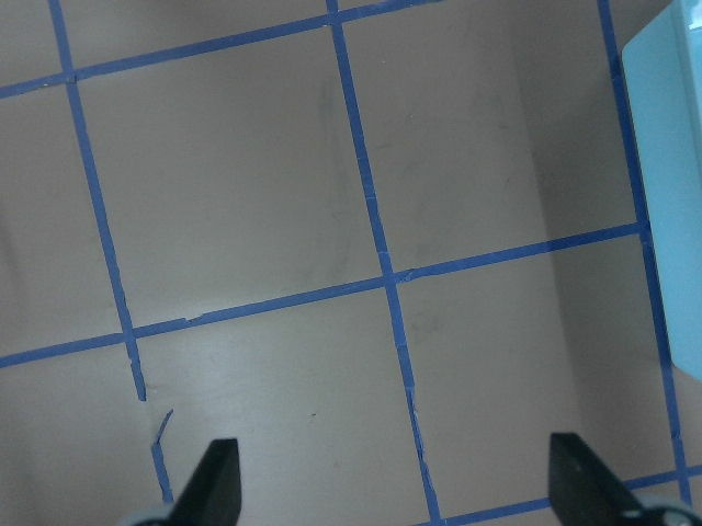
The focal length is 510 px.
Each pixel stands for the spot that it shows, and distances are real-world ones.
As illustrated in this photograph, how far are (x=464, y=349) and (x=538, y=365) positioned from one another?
0.070 metres

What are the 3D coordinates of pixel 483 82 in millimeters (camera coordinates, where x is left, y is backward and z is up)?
(-115, -454, 161)

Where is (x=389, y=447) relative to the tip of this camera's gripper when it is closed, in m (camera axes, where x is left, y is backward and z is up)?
(-0.022, -0.318, -0.115)

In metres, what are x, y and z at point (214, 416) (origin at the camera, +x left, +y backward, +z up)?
(0.129, -0.476, -0.144)

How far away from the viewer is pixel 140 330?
469 mm

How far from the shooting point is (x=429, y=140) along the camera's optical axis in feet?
1.501

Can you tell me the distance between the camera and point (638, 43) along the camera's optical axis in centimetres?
42.5

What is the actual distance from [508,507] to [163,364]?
1.151 feet

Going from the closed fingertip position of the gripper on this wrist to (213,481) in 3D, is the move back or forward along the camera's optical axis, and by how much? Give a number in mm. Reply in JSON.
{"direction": "back", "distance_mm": 40}

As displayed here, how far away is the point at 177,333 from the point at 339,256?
16.5 centimetres

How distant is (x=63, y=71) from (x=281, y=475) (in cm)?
41.8

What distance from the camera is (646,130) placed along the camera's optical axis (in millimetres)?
437

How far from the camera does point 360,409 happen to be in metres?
0.475

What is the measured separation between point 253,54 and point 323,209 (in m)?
0.150

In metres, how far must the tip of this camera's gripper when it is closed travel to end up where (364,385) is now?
0.318

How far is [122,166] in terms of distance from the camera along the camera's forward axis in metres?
0.459

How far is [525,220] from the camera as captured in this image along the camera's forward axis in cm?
46.3

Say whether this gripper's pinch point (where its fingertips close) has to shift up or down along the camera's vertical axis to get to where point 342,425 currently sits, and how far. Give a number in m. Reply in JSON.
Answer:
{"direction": "down", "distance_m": 0.094}

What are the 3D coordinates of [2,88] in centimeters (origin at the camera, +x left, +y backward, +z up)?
(31.4, -45.4, 15.7)

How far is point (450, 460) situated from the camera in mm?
479

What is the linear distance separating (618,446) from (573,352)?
0.101 meters

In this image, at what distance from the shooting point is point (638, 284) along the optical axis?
0.467 m
